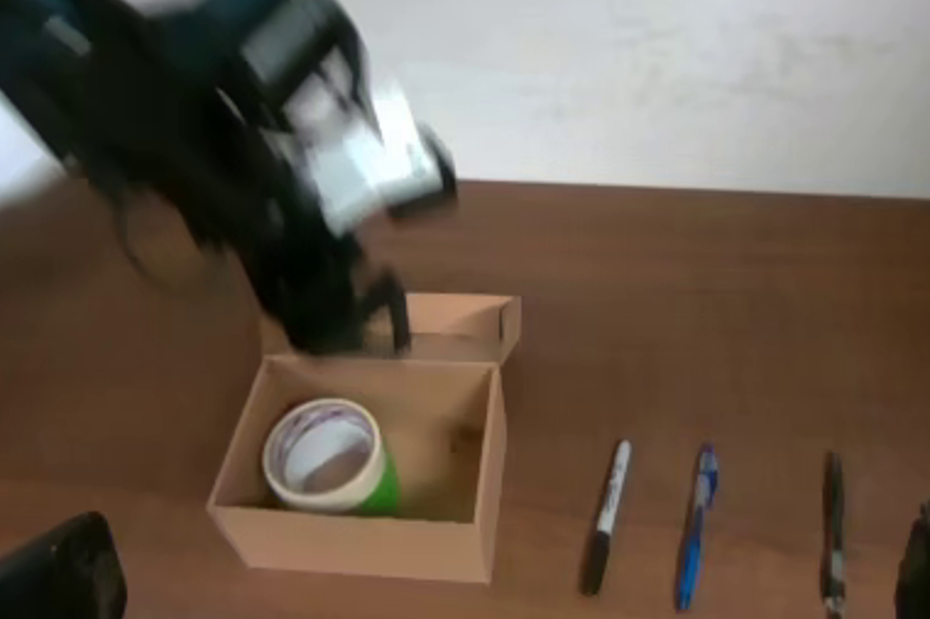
Suppose a hand passes sideways just in front of the lens, blocking the blue pen at (x=706, y=478) later than the tape roll at (x=331, y=475). From which side, left or right, did it enter? Left.
Reading the scene right to left like a line of text, which comes first, the tape roll at (x=331, y=475) or the blue pen at (x=706, y=478)? The blue pen.
